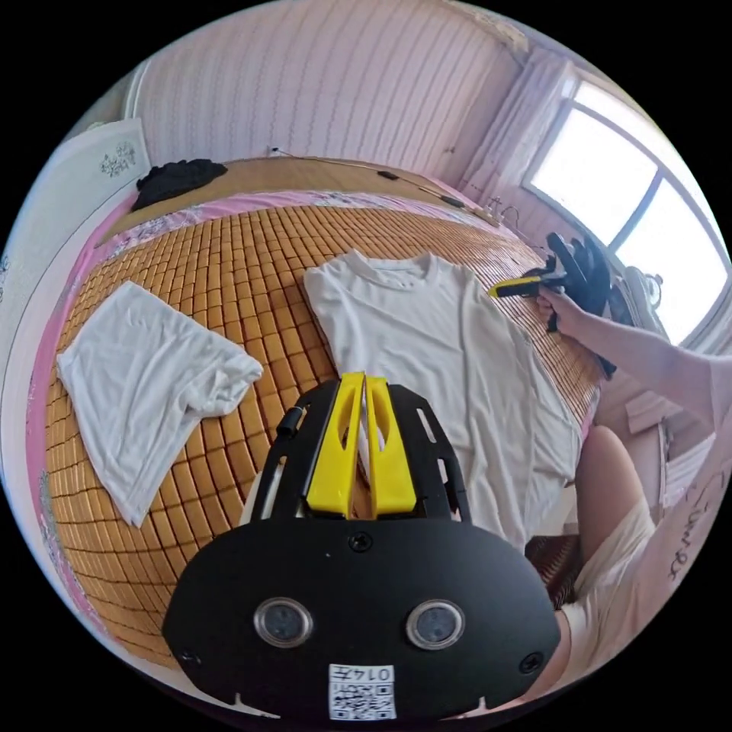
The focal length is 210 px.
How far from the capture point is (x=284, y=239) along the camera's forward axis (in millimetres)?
417

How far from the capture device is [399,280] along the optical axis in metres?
0.429

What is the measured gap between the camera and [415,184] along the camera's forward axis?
111.0cm

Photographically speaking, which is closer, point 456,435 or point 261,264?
point 456,435

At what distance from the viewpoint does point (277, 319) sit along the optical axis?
30.6cm

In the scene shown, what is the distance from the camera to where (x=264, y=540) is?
43 mm

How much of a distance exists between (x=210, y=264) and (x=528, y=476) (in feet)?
2.360

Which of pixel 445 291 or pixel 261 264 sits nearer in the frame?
pixel 261 264

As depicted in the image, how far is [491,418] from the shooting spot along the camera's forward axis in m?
0.314

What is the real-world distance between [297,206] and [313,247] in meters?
0.283

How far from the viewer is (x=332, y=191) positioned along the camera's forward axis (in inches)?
26.77

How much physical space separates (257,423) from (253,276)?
0.275 m

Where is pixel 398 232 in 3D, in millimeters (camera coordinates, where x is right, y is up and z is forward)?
(84, 435, 583)

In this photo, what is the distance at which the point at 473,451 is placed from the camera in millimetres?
280

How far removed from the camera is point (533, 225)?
4.638ft

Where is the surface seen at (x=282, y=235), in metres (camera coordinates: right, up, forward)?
(-0.212, 0.322, 0.424)

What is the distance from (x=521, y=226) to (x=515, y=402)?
2252 mm

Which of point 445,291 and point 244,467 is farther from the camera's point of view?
point 445,291

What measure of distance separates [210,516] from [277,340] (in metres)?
0.245

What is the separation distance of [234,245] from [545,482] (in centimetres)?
80.6

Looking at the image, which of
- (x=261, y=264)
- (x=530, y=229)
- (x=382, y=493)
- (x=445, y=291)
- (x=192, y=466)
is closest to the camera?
(x=382, y=493)

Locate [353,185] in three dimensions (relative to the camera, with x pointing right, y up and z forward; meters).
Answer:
(-0.084, 0.868, 0.774)

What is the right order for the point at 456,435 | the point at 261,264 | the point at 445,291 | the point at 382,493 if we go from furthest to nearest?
1. the point at 445,291
2. the point at 261,264
3. the point at 456,435
4. the point at 382,493
